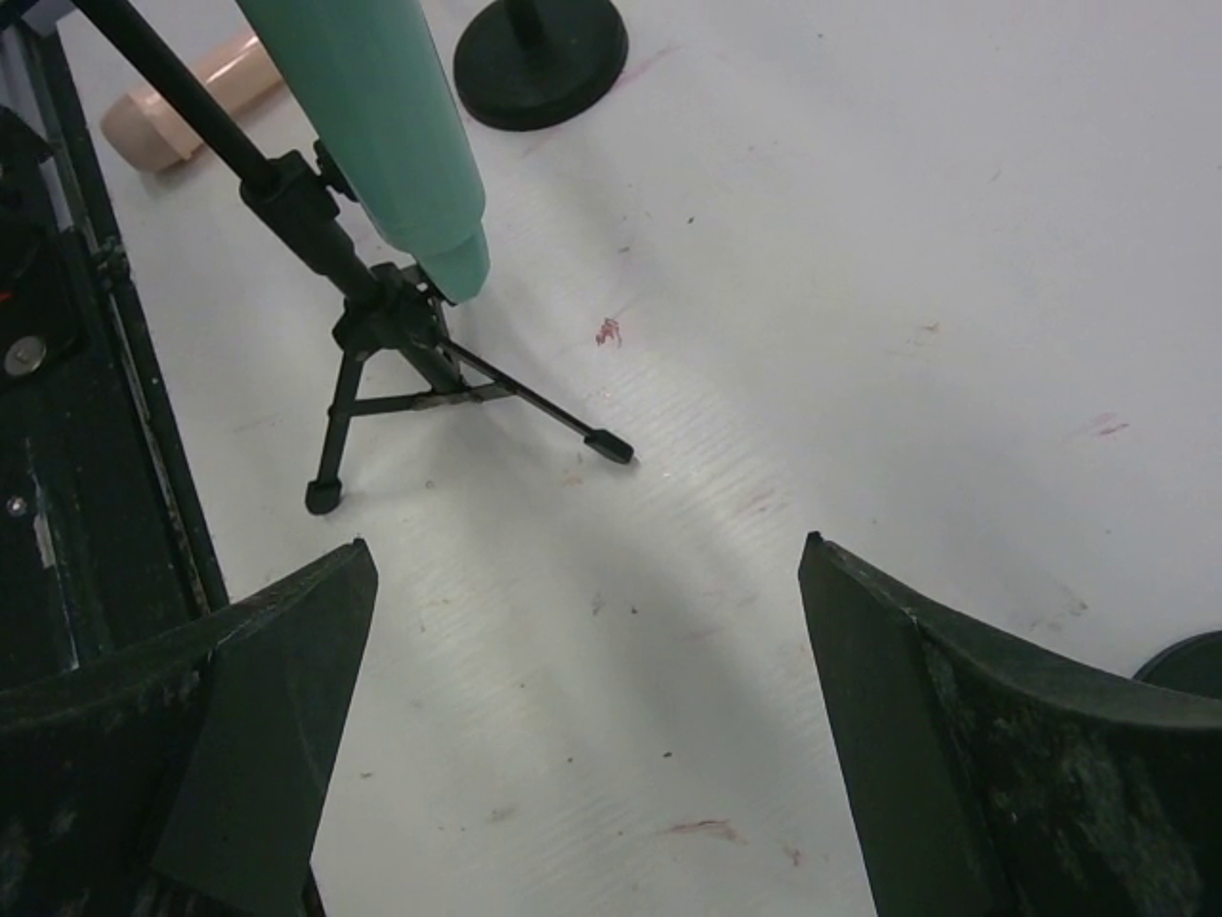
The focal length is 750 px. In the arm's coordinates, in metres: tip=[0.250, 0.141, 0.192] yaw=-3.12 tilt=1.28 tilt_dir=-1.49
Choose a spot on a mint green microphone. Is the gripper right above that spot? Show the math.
Mint green microphone: pixel (358, 62)
Going straight down, the gripper lands at: (690, 678)
Offset right in the image ≈ -0.044 m
Offset up in the image ≈ 0.106 m
Image right, in the arm's axes = (cos(yaw), sin(yaw)) = (cos(-3.12), sin(-3.12)) = (-1.000, -0.022)
Image up, in the arm's axes = (-sin(yaw), cos(yaw)) = (0.022, -1.000)
Move = offset right × image right + offset up × image up = -0.044 × (-1.000, -0.022) + 0.106 × (0.022, -1.000) = (0.046, -0.105) m
Goal = tip + move = (0.250, 0.141) + (0.046, -0.105) = (0.296, 0.036) m
Length of the move = √(0.046² + (-0.105)²) = 0.115 m
Lined up (within 0.02 m)? 0.115 ≥ 0.02, so no
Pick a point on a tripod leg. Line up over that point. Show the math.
Tripod leg: pixel (325, 491)
Going straight down, the gripper lands at: (690, 678)
Offset right in the image ≈ -0.173 m
Offset up in the image ≈ 0.093 m
Image right, in the arm's axes = (cos(yaw), sin(yaw)) = (cos(-3.12), sin(-3.12)) = (-1.000, -0.022)
Image up, in the arm's axes = (-sin(yaw), cos(yaw)) = (0.022, -1.000)
Move = offset right × image right + offset up × image up = -0.173 × (-1.000, -0.022) + 0.093 × (0.022, -1.000) = (0.175, -0.089) m
Goal = tip + move = (0.250, 0.141) + (0.175, -0.089) = (0.425, 0.052) m
Length of the move = √(0.175² + (-0.089)²) = 0.196 m
Already lined up (within 0.02 m)? 0.196 ≥ 0.02, so no
